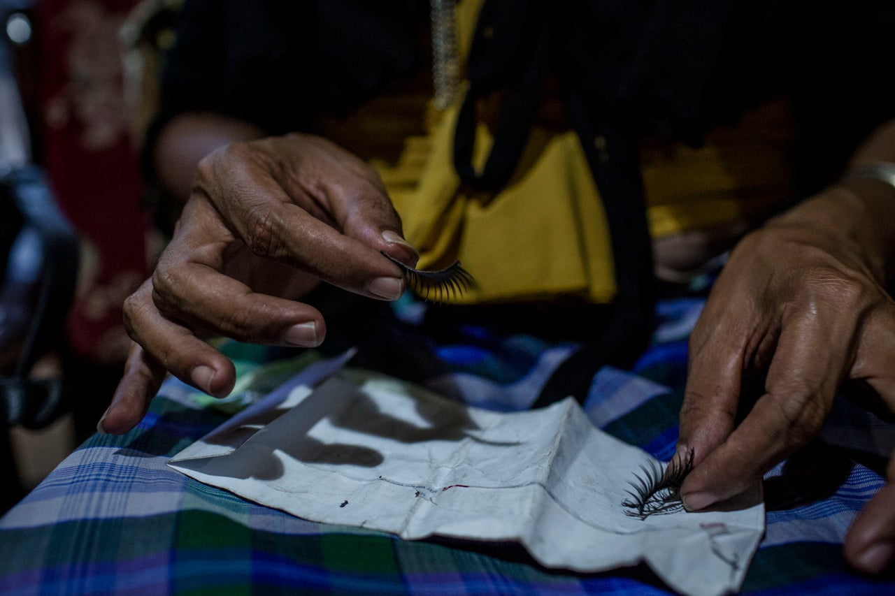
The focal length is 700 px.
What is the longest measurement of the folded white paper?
22.5 cm
